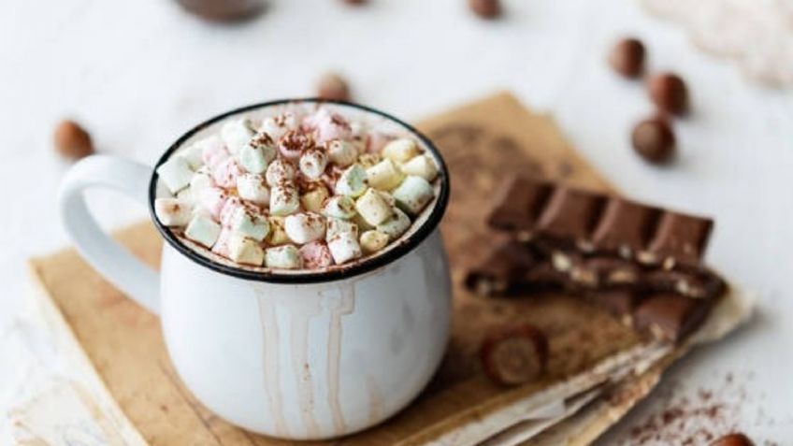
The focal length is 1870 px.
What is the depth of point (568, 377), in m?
0.55
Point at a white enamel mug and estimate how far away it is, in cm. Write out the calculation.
Location: (281, 316)
Endpoints: (63, 221), (436, 366)
Size in pixels = sqrt((436 - 63)^2 + (366 - 221)^2) = 400 px
Actual size ≈ 10.9 cm
Depth = focal length * actual size / size in pixels = 1870 * 10.9 / 400 = 51.0 cm
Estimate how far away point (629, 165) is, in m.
0.66
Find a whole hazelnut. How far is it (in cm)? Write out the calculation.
Location: (654, 139)
Endpoints: (643, 121), (665, 162)
Size in pixels = sqrt((665 - 643)^2 + (162 - 121)^2) = 47 px
Actual size ≈ 1.6 cm
Depth = focal length * actual size / size in pixels = 1870 * 1.6 / 47 = 63.7 cm
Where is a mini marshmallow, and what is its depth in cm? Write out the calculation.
Location: (244, 219)
Endpoints: (223, 206), (266, 233)
Size in pixels = sqrt((266 - 223)^2 + (233 - 206)^2) = 51 px
Actual size ≈ 1.3 cm
Depth = focal length * actual size / size in pixels = 1870 * 1.3 / 51 = 47.7 cm
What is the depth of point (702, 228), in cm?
56.9
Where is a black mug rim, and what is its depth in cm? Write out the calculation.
Location: (320, 274)
Endpoints: (149, 209), (443, 209)
Size in pixels = 443 - 149 = 294 px
Actual size ≈ 7.7 cm
Depth = focal length * actual size / size in pixels = 1870 * 7.7 / 294 = 49.0 cm
